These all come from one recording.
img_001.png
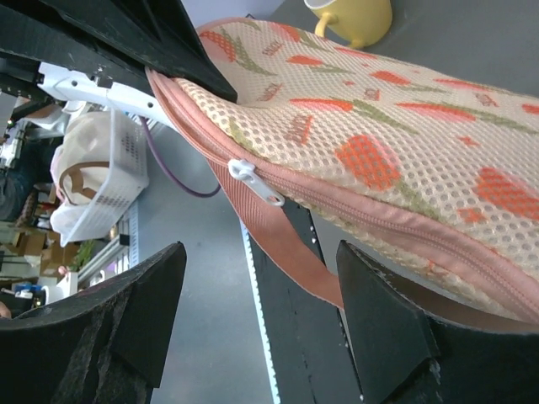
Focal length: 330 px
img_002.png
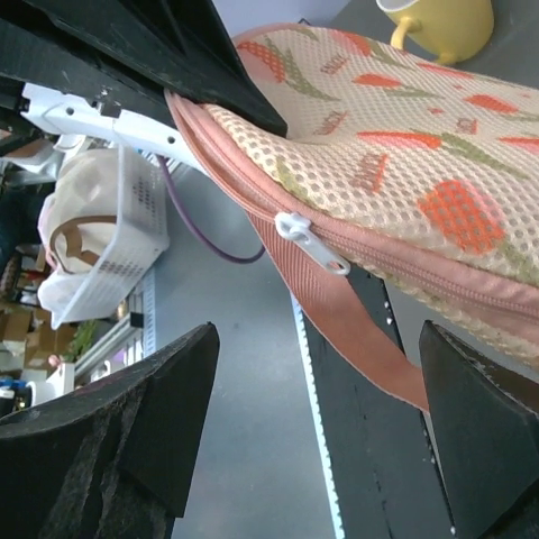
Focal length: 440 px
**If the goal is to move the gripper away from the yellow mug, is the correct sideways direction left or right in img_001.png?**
Left.

